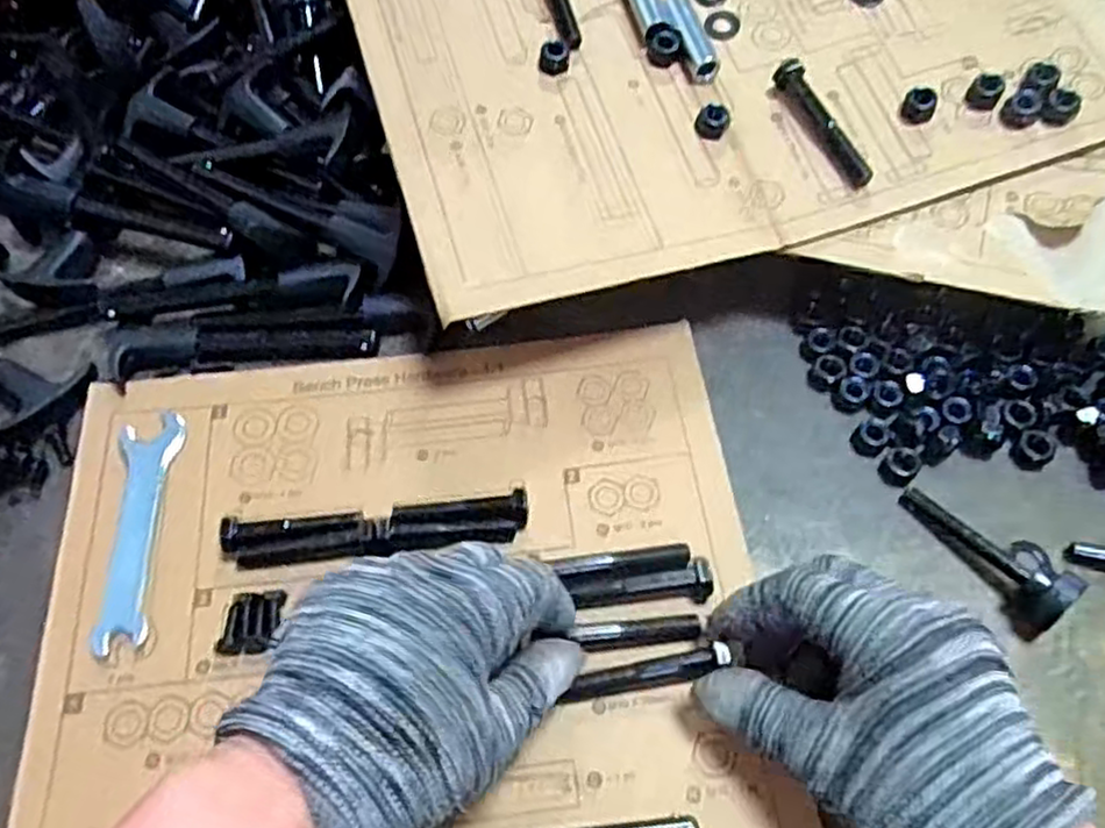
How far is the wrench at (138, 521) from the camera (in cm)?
36.0
